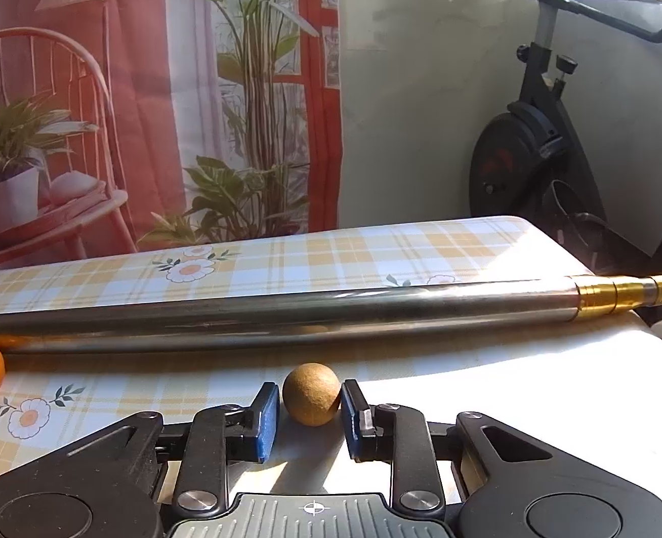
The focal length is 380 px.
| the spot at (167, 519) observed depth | 5cm. |
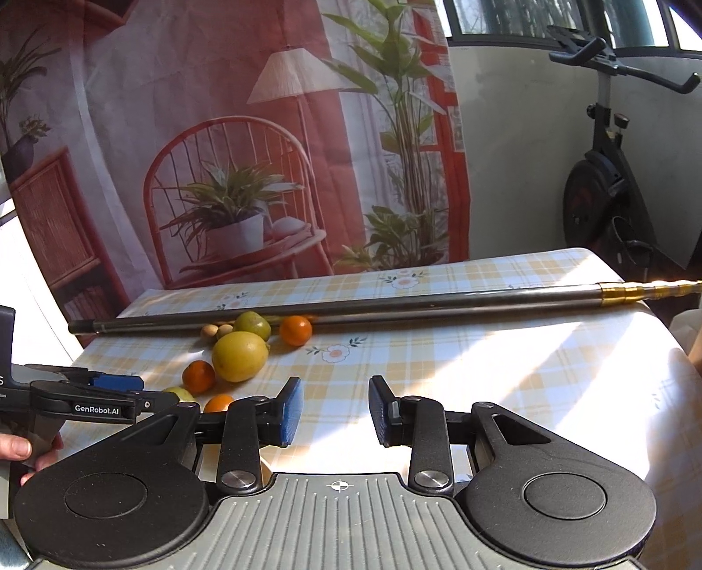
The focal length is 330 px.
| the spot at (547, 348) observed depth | 29cm. |
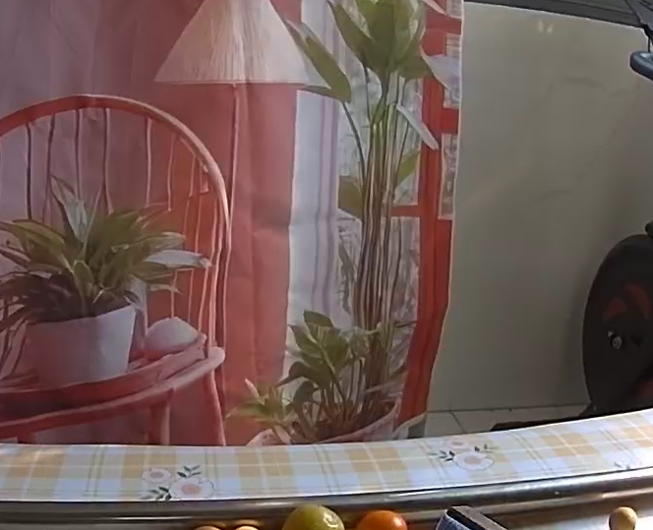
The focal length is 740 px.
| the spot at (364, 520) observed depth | 53cm. |
